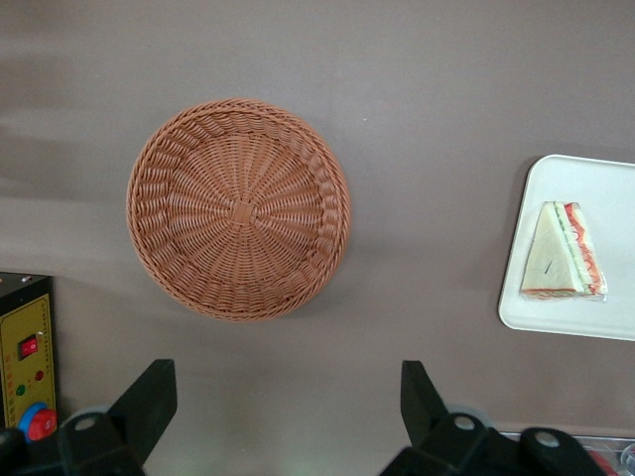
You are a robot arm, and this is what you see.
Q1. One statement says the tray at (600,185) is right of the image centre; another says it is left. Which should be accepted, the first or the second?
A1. the first

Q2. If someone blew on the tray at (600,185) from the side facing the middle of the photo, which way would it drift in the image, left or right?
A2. right

